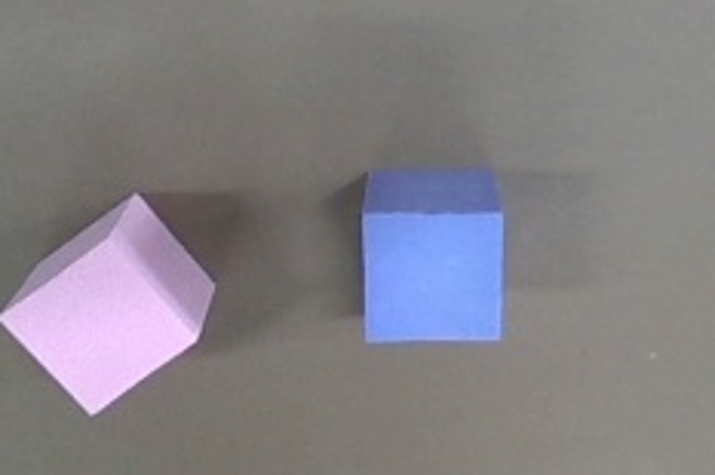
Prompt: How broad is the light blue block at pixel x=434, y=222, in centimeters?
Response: around 5.8 cm

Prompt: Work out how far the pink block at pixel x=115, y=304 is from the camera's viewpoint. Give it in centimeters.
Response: around 50.2 cm

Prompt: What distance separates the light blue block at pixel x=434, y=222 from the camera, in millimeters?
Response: around 505 mm

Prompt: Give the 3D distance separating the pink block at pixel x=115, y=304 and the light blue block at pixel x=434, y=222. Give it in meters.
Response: around 0.139 m

